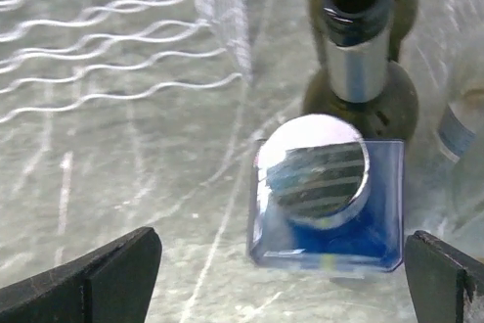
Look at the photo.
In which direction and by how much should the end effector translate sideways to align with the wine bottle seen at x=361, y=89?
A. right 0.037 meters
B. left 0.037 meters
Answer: A
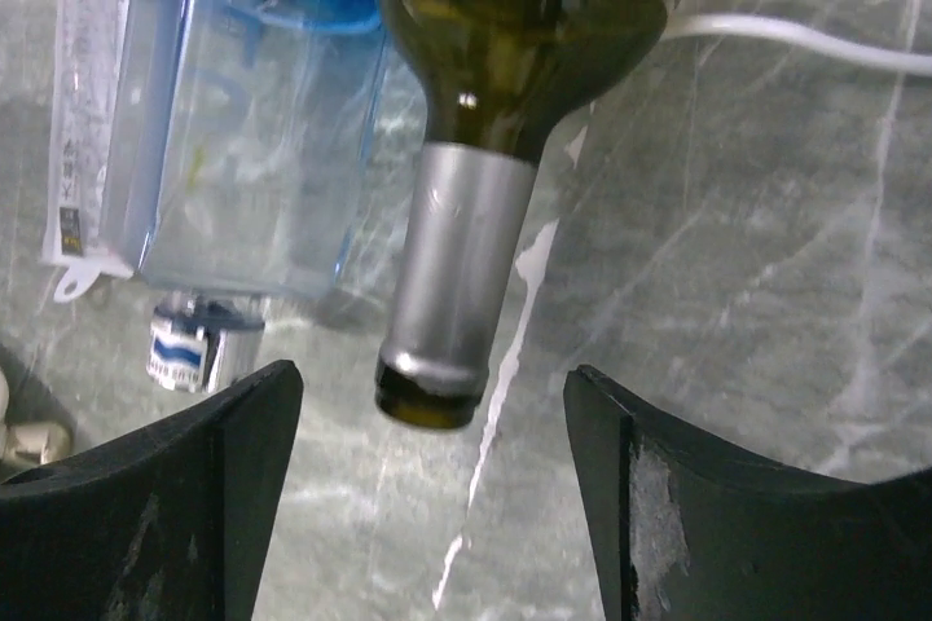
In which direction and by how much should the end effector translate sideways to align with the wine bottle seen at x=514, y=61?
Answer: right 0.019 meters
